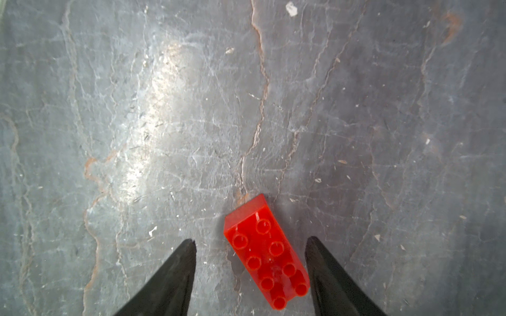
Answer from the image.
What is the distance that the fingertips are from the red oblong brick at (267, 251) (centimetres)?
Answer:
1.1 centimetres
